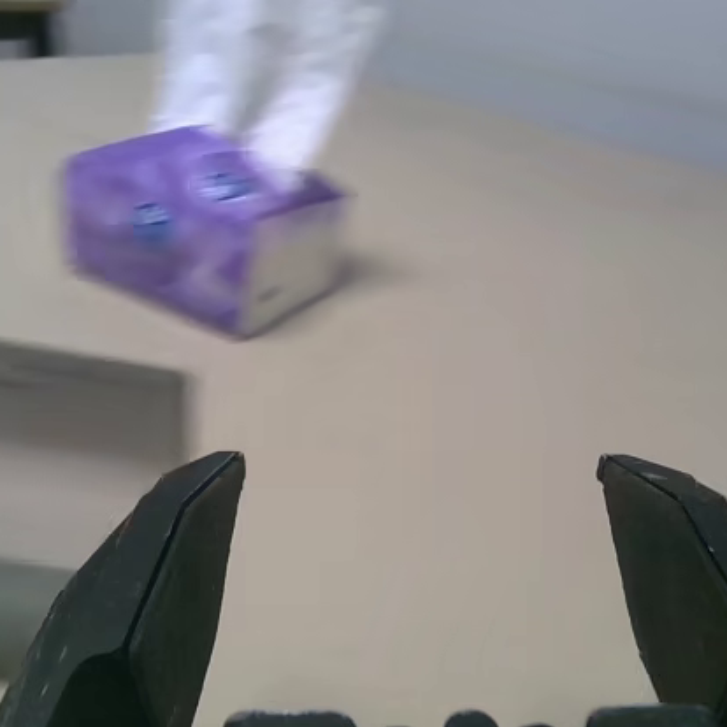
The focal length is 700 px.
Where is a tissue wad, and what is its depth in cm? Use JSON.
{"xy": [176, 220], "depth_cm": 33.6}
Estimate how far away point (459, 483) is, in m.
0.282
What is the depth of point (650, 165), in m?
0.860
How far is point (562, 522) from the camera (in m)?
0.273
